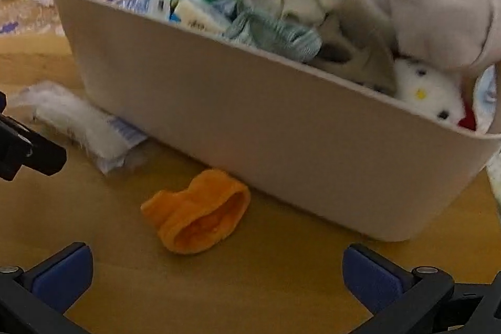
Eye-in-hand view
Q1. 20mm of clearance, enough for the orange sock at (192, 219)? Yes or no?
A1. No

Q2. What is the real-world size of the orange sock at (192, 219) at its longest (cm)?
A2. 5.7cm

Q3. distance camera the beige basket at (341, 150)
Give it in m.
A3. 0.180m

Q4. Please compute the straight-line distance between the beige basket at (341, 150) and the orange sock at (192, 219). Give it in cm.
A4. 8.8cm

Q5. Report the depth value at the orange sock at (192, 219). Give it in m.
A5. 0.210m

